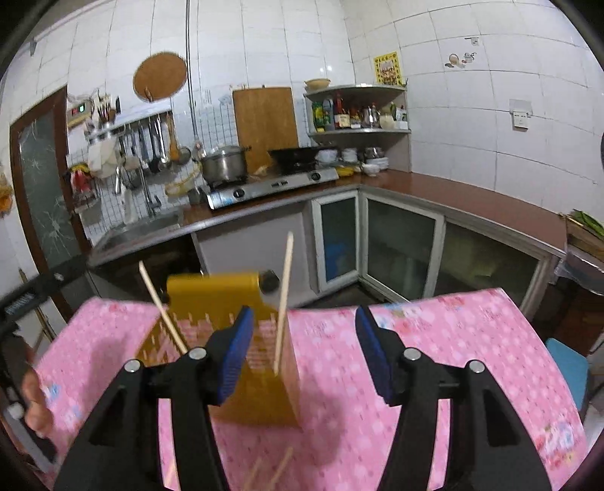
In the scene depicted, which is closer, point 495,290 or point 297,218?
point 495,290

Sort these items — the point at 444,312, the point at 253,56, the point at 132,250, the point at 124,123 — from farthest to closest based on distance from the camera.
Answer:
the point at 253,56
the point at 124,123
the point at 132,250
the point at 444,312

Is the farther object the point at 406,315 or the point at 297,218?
the point at 297,218

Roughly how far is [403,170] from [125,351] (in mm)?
1835

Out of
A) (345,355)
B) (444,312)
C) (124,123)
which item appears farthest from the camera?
(124,123)

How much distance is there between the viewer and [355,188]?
49.34 inches

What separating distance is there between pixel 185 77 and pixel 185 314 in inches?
59.81

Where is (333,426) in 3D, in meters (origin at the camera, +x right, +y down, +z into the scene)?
(0.035, 0.206, 0.208)

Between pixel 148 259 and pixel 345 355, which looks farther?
pixel 148 259

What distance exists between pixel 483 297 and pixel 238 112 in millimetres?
1574

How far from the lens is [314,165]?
131.2 cm

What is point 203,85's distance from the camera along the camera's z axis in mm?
1128

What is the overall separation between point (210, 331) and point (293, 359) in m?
0.099

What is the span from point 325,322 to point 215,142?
1.383 m

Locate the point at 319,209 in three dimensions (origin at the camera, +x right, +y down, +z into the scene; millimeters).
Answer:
(85, -202, 1191)

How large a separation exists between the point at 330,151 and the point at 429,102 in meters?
0.805

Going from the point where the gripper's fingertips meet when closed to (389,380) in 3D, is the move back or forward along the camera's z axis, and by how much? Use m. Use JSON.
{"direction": "back", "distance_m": 0.063}

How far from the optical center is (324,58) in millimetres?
1414

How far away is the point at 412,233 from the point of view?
1036 mm

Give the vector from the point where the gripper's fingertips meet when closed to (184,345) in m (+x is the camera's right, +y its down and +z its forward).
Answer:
(-0.144, 0.081, 0.109)

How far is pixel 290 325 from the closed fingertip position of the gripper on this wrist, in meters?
0.255

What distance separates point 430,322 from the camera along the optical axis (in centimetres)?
32.9

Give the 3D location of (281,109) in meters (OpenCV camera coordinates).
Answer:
(-0.147, -0.968, 1.420)

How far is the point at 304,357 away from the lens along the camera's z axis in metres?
0.307

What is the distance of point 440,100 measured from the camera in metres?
1.066

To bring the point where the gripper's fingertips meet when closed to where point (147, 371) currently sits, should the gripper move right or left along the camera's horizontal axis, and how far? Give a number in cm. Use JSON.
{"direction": "left", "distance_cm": 5.9}

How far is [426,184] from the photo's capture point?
115.0 centimetres
